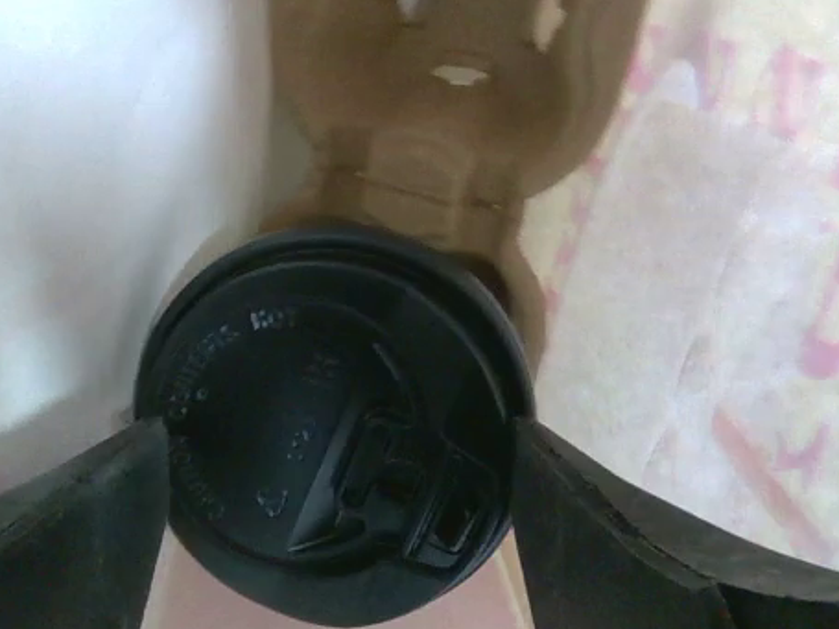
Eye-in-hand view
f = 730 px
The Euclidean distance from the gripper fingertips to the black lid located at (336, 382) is 20 millimeters.
